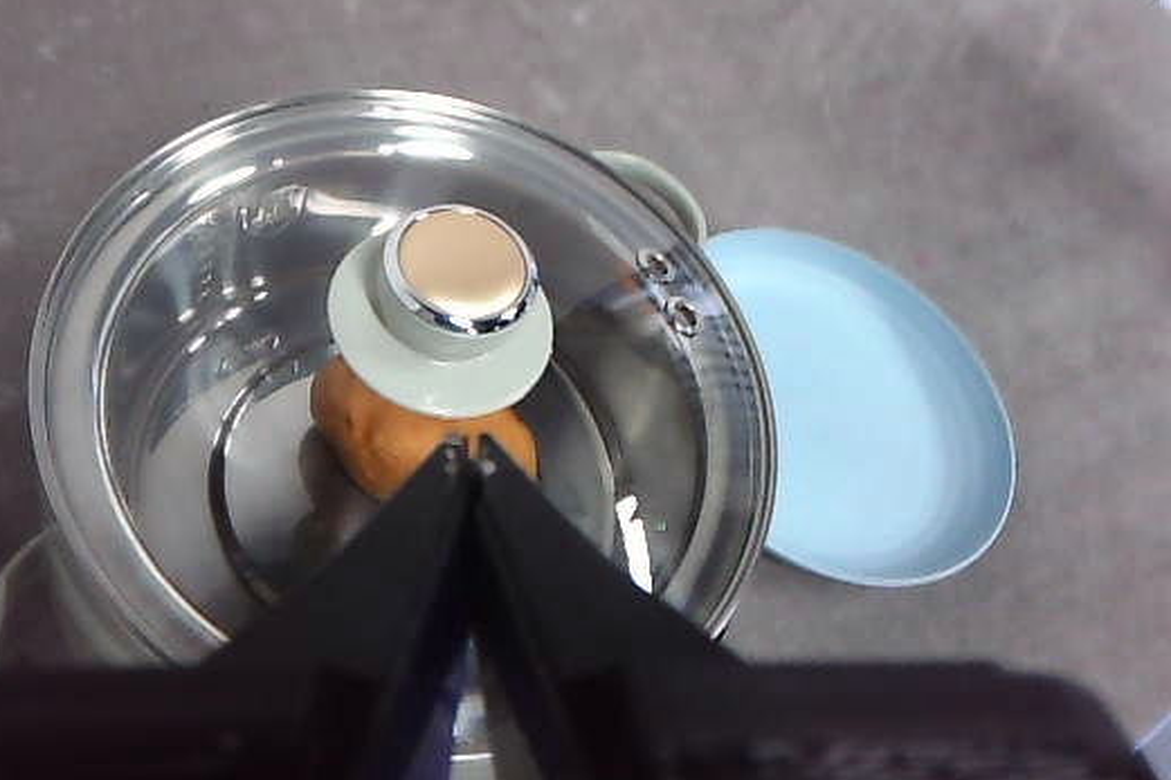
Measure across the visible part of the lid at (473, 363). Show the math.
Physical size ≈ 24.2 cm
Edges: (29, 390), (749, 347)
Size in the image = √((749 − 29)² + (390 − 347)²) = 721 px
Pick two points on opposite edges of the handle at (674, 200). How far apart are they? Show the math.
Physical size ≈ 5.2 cm
Edges: (617, 152), (707, 229)
Size in the image = √((707 − 617)² + (229 − 152)²) = 118 px
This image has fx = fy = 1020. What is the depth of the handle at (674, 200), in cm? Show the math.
Depth = focal length × physical size ÷ size in the image = 1020 × 5.2 ÷ 118 = 44.9 cm
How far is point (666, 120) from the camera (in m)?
0.65
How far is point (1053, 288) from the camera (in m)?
0.63
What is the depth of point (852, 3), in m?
0.78
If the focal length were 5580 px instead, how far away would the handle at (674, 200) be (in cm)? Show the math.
Depth = focal length × physical size ÷ size in the image = 5580 × 5.2 ÷ 118 = 245.9 cm
